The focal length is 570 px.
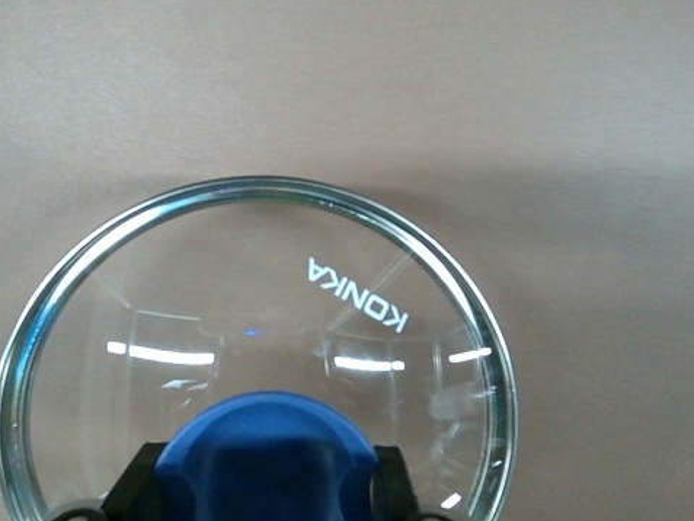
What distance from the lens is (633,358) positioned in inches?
10.38

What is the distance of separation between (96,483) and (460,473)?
164mm

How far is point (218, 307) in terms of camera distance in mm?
234

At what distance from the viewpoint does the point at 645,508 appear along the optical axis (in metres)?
0.277

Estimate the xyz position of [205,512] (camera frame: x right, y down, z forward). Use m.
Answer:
(-0.034, 0.061, 0.132)

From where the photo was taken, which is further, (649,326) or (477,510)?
(649,326)

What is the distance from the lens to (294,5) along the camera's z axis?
0.754 feet

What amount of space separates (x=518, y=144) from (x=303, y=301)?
0.112m

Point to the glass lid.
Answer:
(125,306)

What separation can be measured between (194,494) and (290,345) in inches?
4.31

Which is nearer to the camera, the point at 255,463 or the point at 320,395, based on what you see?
the point at 255,463

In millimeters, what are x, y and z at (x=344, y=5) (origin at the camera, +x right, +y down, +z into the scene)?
(-2, -103, 231)

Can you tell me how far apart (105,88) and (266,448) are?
6.76 inches

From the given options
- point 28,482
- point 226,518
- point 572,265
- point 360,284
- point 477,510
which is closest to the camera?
point 226,518

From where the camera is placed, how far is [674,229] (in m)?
0.254

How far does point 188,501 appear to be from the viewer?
129 mm

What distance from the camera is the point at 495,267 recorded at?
9.95 inches

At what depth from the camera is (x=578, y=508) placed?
275 millimetres
